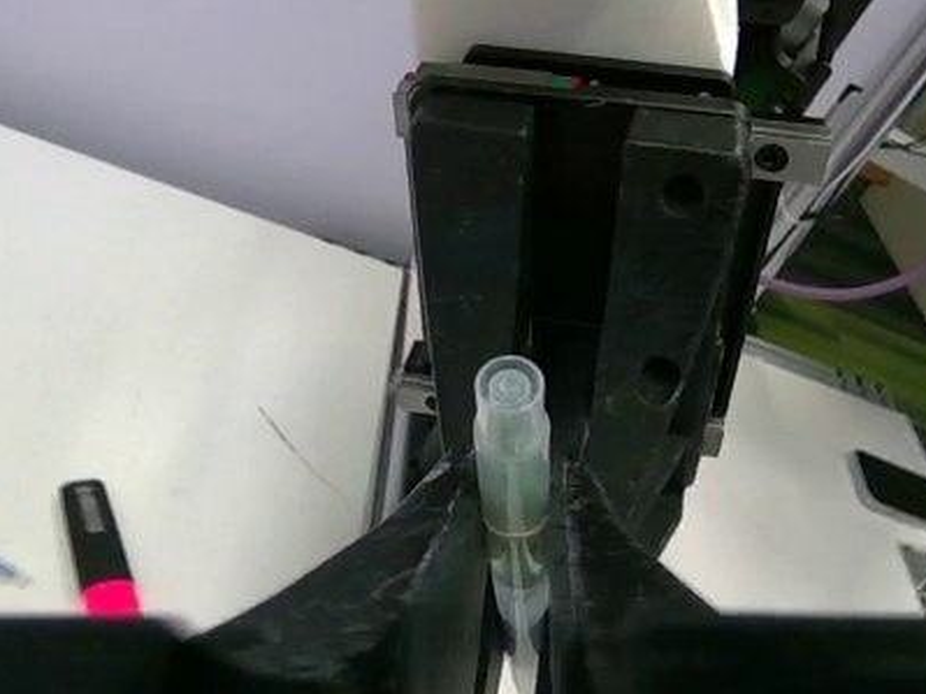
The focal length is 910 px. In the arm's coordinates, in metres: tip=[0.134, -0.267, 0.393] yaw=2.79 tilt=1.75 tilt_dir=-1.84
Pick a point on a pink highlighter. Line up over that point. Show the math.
Pink highlighter: pixel (96, 548)
Spot straight below the gripper: below the picture
Error right in the picture ≈ -0.107 m
Error up in the picture ≈ 0.217 m
Picture right, in the arm's axes = (cos(yaw), sin(yaw)) = (cos(2.79), sin(2.79)) = (-0.939, 0.344)
Picture up, in the arm's axes = (-sin(yaw), cos(yaw)) = (-0.344, -0.939)
Move = error right * picture right + error up * picture up = -0.107 * (-0.939, 0.344) + 0.217 * (-0.344, -0.939) = (0.026, -0.241) m
Target = tip + move = (0.134, -0.267) + (0.026, -0.241) = (0.160, -0.508) m
Length of the move = sqrt(0.026^2 + (-0.241)^2) = 0.242 m
Lined up before the move (within 0.02 m)? 0.242 >= 0.02, so no
